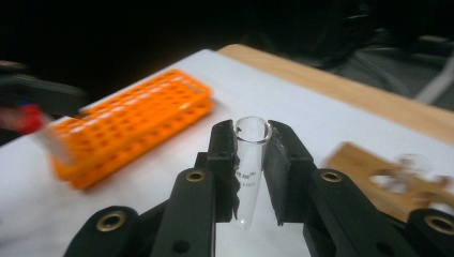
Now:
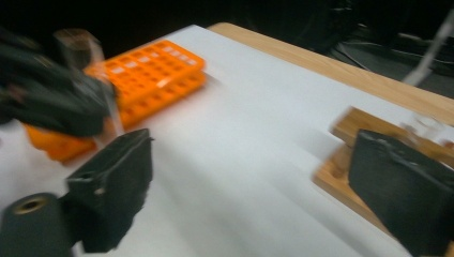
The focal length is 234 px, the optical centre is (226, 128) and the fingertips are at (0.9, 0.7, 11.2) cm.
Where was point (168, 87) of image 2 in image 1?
[177, 116]
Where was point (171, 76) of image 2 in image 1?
[181, 105]
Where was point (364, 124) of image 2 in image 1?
[357, 160]
